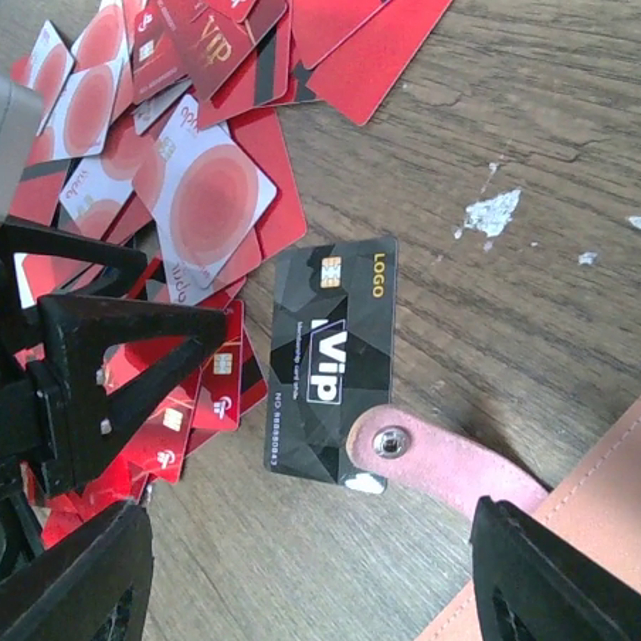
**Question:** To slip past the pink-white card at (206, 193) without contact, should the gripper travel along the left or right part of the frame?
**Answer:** right

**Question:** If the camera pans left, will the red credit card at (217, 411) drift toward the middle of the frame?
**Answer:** yes

